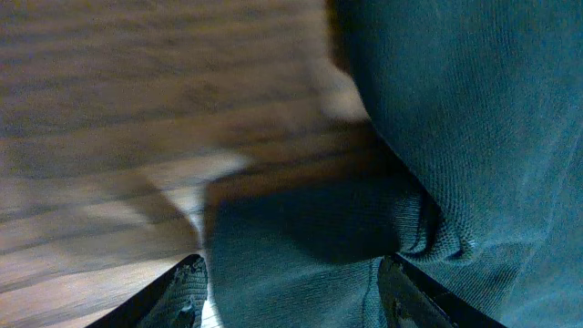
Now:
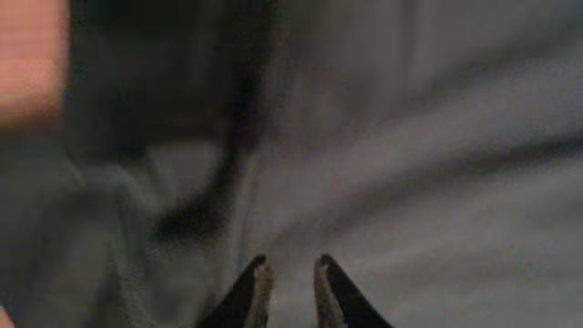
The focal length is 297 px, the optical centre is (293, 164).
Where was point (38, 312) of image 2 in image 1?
out of view
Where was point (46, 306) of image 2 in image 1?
out of view
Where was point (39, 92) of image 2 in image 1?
out of view
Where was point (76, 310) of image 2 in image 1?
out of view
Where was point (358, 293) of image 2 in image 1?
on the gripper
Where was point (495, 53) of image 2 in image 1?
out of view
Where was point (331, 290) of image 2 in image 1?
on the gripper
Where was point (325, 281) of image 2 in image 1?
on the gripper
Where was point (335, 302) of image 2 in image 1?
on the gripper
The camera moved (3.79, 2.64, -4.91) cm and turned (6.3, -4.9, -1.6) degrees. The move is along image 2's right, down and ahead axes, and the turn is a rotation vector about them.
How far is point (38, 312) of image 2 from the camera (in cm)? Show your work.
Match in image 1: out of view, so can't triangulate
Depth by eye ≈ 15.2 cm
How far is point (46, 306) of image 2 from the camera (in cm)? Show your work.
Match in image 1: out of view, so can't triangulate
Depth by eye ≈ 15.2 cm
